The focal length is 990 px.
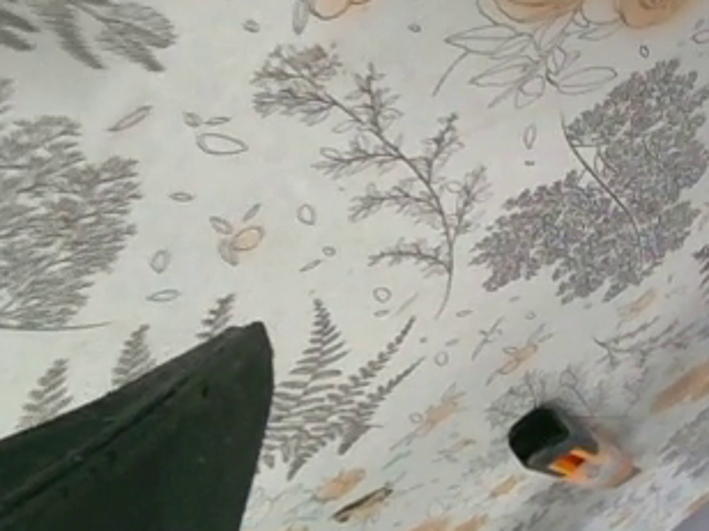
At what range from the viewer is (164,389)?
0.405 ft

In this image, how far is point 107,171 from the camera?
190mm

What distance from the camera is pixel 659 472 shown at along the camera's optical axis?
0.641 meters

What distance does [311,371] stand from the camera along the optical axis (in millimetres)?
287

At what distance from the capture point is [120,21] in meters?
0.166

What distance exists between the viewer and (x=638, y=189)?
30.5 centimetres

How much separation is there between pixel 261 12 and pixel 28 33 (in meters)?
0.038

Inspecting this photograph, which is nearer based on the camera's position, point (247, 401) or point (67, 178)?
point (247, 401)

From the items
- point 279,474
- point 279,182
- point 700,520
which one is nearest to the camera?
point 279,182

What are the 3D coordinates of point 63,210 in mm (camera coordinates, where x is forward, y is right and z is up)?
(192, -51, 10)

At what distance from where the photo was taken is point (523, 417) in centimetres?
41.2

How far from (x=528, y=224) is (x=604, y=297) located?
3.53 inches

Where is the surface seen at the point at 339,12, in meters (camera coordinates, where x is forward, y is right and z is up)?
(0.187, -0.002, 0.047)

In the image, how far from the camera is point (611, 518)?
67.8 centimetres

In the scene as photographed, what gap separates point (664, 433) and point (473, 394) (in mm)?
256

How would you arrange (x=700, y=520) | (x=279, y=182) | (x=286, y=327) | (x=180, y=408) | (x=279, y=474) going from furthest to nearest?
1. (x=700, y=520)
2. (x=279, y=474)
3. (x=286, y=327)
4. (x=279, y=182)
5. (x=180, y=408)

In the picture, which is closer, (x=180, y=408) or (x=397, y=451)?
(x=180, y=408)

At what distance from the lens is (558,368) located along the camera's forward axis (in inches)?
15.41

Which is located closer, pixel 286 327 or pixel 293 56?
pixel 293 56

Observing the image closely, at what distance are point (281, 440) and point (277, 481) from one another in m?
0.026

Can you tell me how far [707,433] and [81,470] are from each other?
0.604 meters

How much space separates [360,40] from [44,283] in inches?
3.02

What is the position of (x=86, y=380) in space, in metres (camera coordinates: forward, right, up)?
(0.237, -0.058, -0.025)
